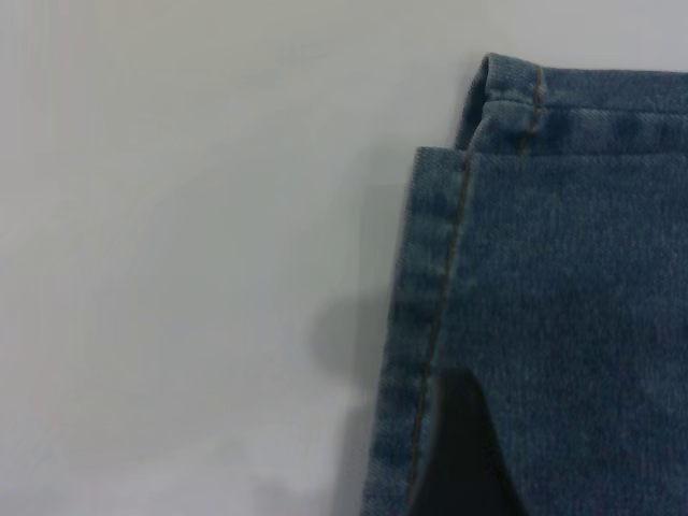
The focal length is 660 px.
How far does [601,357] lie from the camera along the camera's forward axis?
0.19 m

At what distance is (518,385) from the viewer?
191mm

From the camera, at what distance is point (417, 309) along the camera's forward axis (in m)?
0.20

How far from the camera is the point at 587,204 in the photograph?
0.682ft

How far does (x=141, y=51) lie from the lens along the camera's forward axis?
253mm

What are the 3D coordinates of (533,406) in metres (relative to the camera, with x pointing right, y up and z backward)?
(0.052, -0.040, -0.189)

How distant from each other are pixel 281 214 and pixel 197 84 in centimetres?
6.3

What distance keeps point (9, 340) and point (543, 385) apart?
6.93 inches

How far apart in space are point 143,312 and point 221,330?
0.094 ft

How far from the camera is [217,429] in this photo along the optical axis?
0.679ft

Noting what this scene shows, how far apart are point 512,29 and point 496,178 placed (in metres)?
0.06

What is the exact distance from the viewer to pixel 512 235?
0.21 metres

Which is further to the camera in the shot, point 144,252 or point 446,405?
point 144,252

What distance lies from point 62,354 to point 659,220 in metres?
0.20

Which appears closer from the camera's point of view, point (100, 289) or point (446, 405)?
point (446, 405)

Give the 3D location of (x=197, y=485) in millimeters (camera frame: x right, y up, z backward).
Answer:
(-47, -67, -203)

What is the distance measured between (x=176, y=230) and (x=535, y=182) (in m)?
0.12

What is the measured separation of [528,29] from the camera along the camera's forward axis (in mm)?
232

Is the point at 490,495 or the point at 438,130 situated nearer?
the point at 490,495

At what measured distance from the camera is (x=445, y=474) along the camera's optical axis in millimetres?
90

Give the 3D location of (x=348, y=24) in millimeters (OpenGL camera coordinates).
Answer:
(-1, 89, -243)
